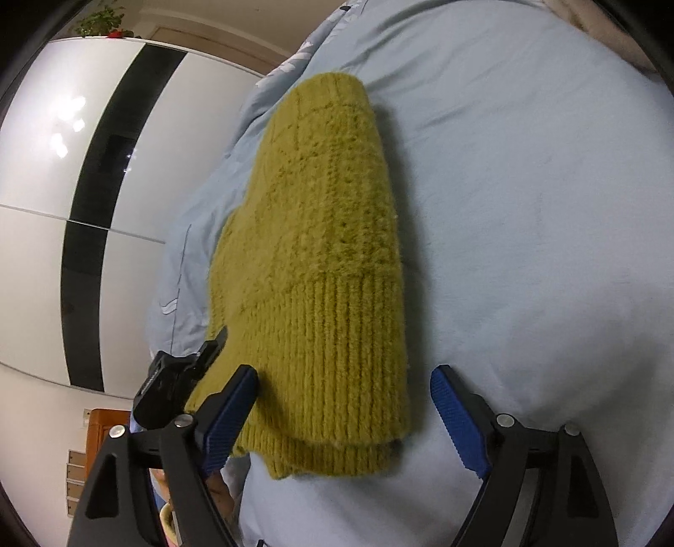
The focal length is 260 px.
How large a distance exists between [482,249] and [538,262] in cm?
2.6

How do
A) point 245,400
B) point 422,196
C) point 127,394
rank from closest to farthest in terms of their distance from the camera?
point 245,400
point 422,196
point 127,394

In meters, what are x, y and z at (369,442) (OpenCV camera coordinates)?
(0.011, 0.058, 0.089)

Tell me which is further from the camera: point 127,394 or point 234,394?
point 127,394

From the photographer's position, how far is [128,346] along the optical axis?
1116 millimetres

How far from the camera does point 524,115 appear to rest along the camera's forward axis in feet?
0.27

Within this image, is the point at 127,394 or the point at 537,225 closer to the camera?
the point at 537,225

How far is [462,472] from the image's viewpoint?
80mm

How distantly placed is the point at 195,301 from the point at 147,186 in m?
0.92

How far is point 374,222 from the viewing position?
0.11 m

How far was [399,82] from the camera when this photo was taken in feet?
0.53

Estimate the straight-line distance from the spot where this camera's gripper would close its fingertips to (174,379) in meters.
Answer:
0.16

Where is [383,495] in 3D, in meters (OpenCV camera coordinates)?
(0.021, 0.102, 0.101)

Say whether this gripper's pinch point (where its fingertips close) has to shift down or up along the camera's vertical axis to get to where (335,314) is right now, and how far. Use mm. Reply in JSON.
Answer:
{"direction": "up", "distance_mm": 29}

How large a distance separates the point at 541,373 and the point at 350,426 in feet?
0.25

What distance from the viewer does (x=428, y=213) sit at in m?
0.12

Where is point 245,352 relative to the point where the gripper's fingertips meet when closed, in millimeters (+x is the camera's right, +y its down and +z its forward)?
(-52, -5, 1)

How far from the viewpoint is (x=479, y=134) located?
105 mm

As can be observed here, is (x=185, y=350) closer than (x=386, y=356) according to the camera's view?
No

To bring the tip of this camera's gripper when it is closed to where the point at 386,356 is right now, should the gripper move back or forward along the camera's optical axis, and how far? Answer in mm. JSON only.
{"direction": "back", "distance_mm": 31}

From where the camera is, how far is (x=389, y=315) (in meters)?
0.10

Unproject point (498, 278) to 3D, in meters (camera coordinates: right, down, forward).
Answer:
(0.064, -0.006, 0.091)

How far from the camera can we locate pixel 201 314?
526 millimetres

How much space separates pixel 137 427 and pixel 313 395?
0.19 m

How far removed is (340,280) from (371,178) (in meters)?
0.06

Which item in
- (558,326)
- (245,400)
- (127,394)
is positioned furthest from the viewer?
(127,394)

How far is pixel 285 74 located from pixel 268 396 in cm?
77.8
